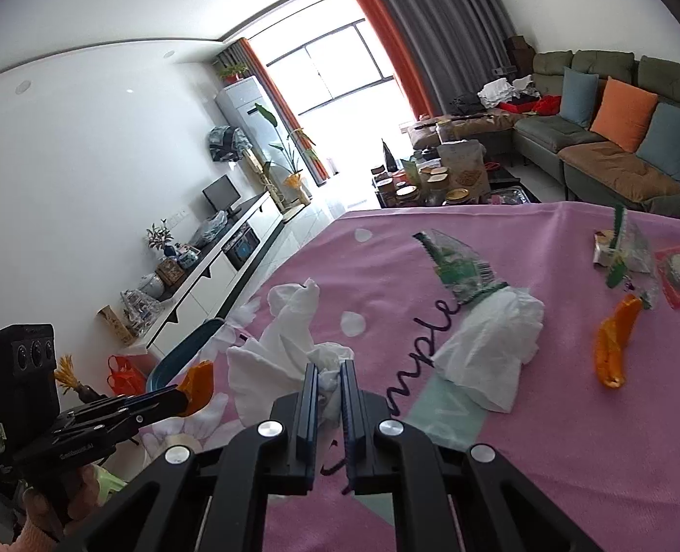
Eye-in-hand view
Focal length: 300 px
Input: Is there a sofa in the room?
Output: Yes, there is.
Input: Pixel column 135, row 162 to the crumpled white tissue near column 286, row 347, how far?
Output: 99.7 inches
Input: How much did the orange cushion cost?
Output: The photo can't show what the cushion cost.
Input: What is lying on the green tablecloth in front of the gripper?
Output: The tablecloth is mainly pink, not green, and crumpled white tissues are among the things on it.
